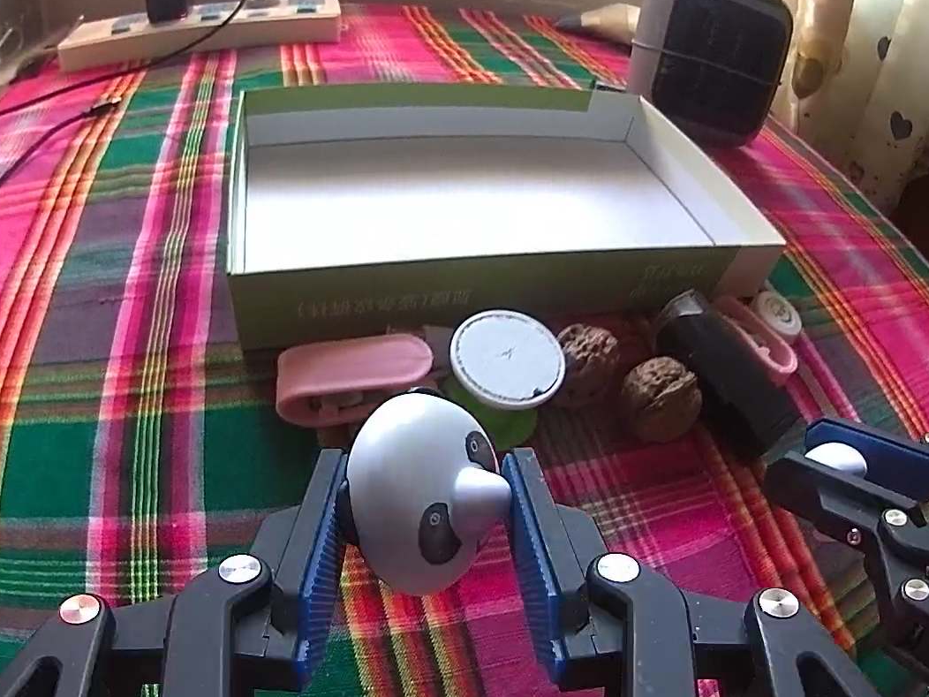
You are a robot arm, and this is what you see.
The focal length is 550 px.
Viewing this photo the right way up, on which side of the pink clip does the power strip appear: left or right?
left
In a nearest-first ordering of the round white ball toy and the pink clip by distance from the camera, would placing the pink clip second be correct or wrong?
correct
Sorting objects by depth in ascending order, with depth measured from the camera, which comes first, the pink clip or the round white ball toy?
the round white ball toy
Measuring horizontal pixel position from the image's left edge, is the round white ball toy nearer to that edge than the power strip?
no
